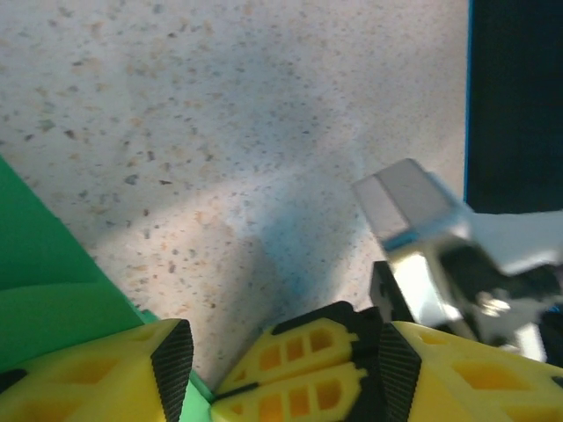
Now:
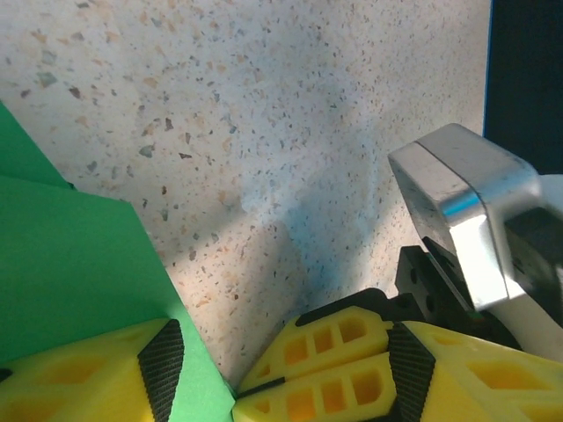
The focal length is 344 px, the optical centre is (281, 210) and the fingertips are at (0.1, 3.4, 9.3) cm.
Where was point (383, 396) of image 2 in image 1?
[341, 403]
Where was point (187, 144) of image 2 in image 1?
[167, 172]
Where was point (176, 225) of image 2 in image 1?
[157, 242]
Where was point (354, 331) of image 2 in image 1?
[322, 342]
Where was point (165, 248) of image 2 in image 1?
[147, 262]
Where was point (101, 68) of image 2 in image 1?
[92, 113]
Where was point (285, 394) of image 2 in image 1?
[257, 398]
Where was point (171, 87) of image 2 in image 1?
[153, 124]
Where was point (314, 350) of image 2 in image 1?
[286, 357]
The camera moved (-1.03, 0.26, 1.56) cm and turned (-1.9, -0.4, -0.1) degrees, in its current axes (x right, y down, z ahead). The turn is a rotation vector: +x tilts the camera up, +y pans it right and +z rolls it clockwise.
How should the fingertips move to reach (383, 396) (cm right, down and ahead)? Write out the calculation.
Match in image 1: (341, 403)
Lens distortion: small
Corrected for the turn = (341, 403) rotated by (1.9, 0.4, 0.1) degrees = (342, 389)
Shift in x = 342 - 383 = -41 px
Pixels from centre = 342 - 281 = 61 px
Depth = (focal length * move right - pixels from centre * move ahead) / shift = (344 * (-1.03) - 61 * 1.56) / (-41) = (-354.32 - 95.16) / (-41) = -449.48 / (-41) = 11.0 cm
Right of the camera = (x - centre x) * depth / focal length = (383 - 281) * 11.0 / 344 = 3.3 cm
Down from the camera = (y - centre y) * depth / focal length = (396 - 210) * 11.0 / 344 = 5.9 cm
Offset = (right, down, depth) - fingertips = (3.3, 5.9, 11.0) - (0.1, 3.4, 9.3) = (3.2, 2.5, 1.7) cm
Would the fingertips close on that exact spot? no
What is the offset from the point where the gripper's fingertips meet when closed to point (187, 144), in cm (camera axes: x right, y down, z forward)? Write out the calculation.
Match in image 1: (167, 172)
Lens distortion: small
Corrected for the turn = (167, 172) rotated by (1.9, 0.4, 0.1) degrees = (169, 160)
Shift in x = 169 - 187 = -18 px
Pixels from centre = 169 - 281 = -112 px
Depth = (focal length * move right - pixels from centre * move ahead) / shift = (344 * (-1.03) - (-112) * 1.56) / (-18) = (-354.32 - (-174.72)) / (-18) = -179.6 / (-18) = 10.0 cm
Right of the camera = (x - centre x) * depth / focal length = (187 - 281) * 10.0 / 344 = -2.7 cm
Down from the camera = (y - centre y) * depth / focal length = (144 - 210) * 10.0 / 344 = -1.9 cm
Offset = (right, down, depth) - fingertips = (-2.7, -1.9, 10.0) - (0.1, 3.4, 9.3) = (-2.8, -5.3, 0.7) cm
Would the fingertips close on that exact spot? no
